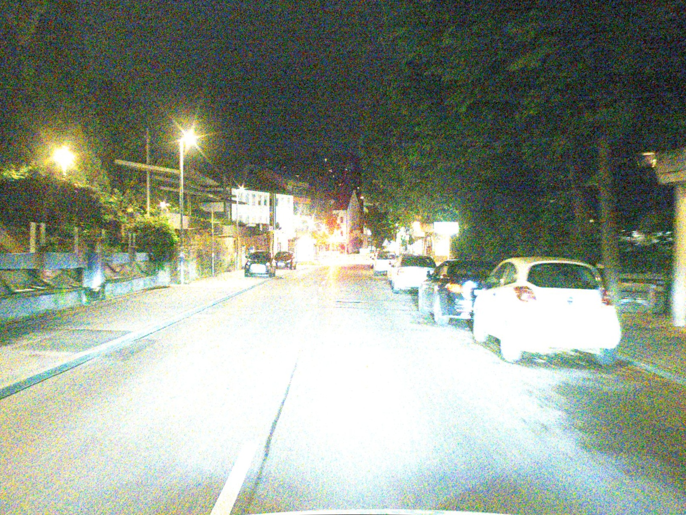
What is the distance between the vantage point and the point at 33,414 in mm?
7019

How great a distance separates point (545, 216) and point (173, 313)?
1125 cm

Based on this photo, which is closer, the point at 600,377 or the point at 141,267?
the point at 600,377

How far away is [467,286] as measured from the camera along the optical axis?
14.4 meters

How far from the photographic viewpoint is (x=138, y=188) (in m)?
77.8

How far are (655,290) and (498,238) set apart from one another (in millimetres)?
12750

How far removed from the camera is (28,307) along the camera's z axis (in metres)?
15.1

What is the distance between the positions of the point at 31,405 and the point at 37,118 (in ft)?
73.7

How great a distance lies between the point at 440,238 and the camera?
4793 centimetres

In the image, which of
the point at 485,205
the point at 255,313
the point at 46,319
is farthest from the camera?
the point at 485,205

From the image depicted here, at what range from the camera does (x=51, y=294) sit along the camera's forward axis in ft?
53.6

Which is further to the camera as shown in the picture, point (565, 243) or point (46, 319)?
point (565, 243)

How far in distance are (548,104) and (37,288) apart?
11.5 metres

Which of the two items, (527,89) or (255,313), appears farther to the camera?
(255,313)

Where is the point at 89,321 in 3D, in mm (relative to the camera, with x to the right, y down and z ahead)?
(-5428, 1309, 14925)

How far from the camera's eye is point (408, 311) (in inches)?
733

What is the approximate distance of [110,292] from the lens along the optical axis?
21.0 metres

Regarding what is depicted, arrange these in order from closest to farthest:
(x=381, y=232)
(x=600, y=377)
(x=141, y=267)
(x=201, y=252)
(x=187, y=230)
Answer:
(x=600, y=377)
(x=141, y=267)
(x=187, y=230)
(x=201, y=252)
(x=381, y=232)

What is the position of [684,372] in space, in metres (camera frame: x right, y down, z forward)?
(4.44, 1.43, 8.93)

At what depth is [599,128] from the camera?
44.3 ft

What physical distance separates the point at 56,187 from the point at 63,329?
622 inches

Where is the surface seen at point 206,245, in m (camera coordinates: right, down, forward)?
(-7.89, -0.65, 40.14)

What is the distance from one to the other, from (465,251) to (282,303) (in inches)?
694
